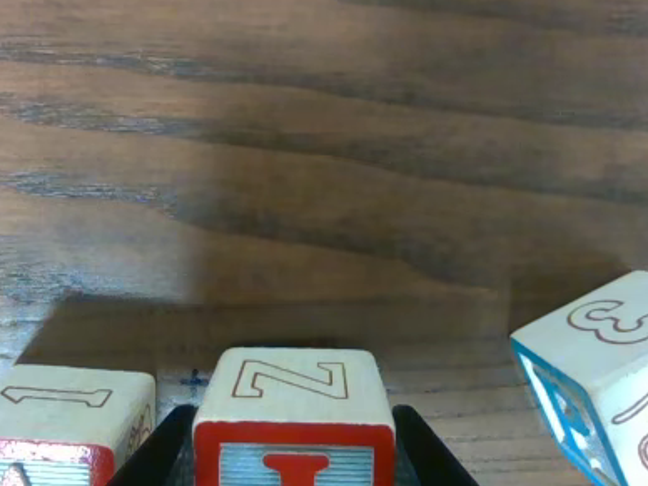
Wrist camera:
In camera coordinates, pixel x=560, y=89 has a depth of 4.3 inches.
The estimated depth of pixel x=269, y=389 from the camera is 3.5 inches.
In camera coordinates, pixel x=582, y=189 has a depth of 4.4 inches.
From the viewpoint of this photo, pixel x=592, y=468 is 4.0 inches away.
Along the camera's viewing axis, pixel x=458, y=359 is 4.5 inches out.
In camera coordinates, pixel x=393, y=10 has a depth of 4.1 inches.
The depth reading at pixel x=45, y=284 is 4.1 inches.
